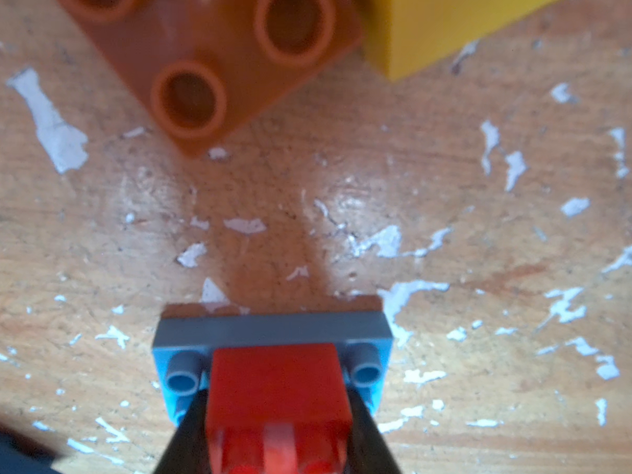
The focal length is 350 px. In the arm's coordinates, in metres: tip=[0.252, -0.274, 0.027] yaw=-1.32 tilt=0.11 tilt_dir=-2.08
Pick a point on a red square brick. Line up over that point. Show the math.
Red square brick: at (279, 403)
Spot straight below the gripper: (273, 405)
Offset right in the image ≈ 0.001 m
Offset up in the image ≈ 0.016 m
Image right, in the arm's axes = (cos(yaw), sin(yaw)) = (cos(-1.32), sin(-1.32)) = (0.248, -0.969)
Image up, in the arm's axes = (-sin(yaw), cos(yaw)) = (0.969, 0.248)
Move = offset right × image right + offset up × image up = 0.001 × (0.248, -0.969) + 0.016 × (0.969, 0.248) = (0.016, 0.003) m
New position = tip + move = (0.252, -0.274) + (0.016, 0.003) = (0.268, -0.271) m
Length of the move = √(0.016² + 0.003²) = 0.016 m
Lined up before the move (within 0.02 m)? 0.016 < 0.02, so yes
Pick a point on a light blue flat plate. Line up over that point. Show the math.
Light blue flat plate: at (271, 332)
Spot straight below the gripper: (273, 405)
Offset right in the image ≈ 0.000 m
Offset up in the image ≈ 0.017 m
Image right, in the arm's axes = (cos(yaw), sin(yaw)) = (cos(-1.32), sin(-1.32)) = (0.248, -0.969)
Image up, in the arm's axes = (-sin(yaw), cos(yaw)) = (0.969, 0.248)
Move = offset right × image right + offset up × image up = 0.000 × (0.248, -0.969) + 0.017 × (0.969, 0.248) = (0.016, 0.004) m
New position = tip + move = (0.252, -0.274) + (0.016, 0.004) = (0.268, -0.270) m
Length of the move = √(0.016² + 0.004²) = 0.016 m
Lined up before the move (within 0.02 m)? 0.016 < 0.02, so yes
